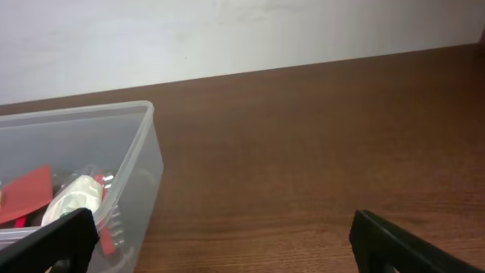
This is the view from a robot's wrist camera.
can u tell if the container at [68, 138] is left or right of gripper
left
Please tell me the depth of the container at [68, 138] as seen from the camera. (in cm) Just the number.
36.2
